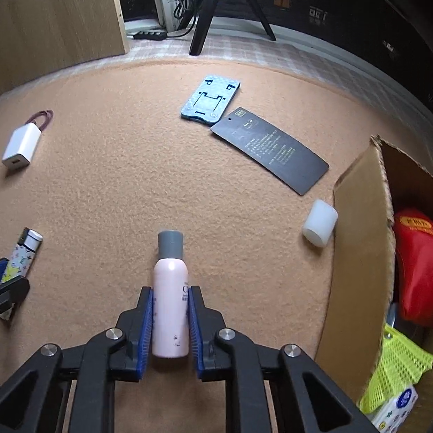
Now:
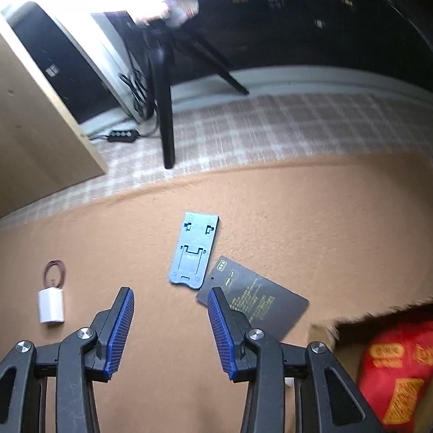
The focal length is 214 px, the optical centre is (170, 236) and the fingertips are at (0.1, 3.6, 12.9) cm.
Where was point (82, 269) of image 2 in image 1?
[74, 112]
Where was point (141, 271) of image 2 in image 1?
[147, 108]
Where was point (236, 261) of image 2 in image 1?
[255, 114]
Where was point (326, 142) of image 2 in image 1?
[338, 85]
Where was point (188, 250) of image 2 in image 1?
[206, 95]
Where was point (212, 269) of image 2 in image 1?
[230, 113]
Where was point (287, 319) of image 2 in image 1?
[310, 172]
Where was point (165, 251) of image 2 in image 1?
[180, 96]
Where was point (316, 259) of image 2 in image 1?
[331, 140]
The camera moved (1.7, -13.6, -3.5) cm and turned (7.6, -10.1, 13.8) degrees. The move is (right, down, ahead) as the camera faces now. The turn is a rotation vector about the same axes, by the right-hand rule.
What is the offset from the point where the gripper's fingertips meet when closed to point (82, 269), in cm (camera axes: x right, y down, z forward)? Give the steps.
Same point in image 1: (74, 112)
Lens distortion: too large to triangulate
Estimated depth ≈ 27.4 cm
Right of the camera ≈ -12.2 cm
Down from the camera ≈ 4.6 cm
From the fingertips = (right, down, depth) − fingertips = (-12.2, 4.6, 27.4) − (0.1, 3.6, 12.9) = (-12.3, 1.0, 14.5) cm
Between the fingers? no
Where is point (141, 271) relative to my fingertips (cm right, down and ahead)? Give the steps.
Same point in image 1: (147, 108)
Lens distortion: too large to triangulate
Estimated depth ≈ 23.8 cm
Right of the camera = (x − centre x) × depth ÷ focal length = (141 − 170) × 23.8 ÷ 214 = -3.2 cm
Down from the camera = (y − centre y) × depth ÷ focal length = (271 − 236) × 23.8 ÷ 214 = 3.9 cm
From the fingertips = (right, down, depth) − fingertips = (-3.2, 3.9, 23.8) − (0.1, 3.6, 12.9) = (-3.3, 0.3, 10.9) cm
Between the fingers? no
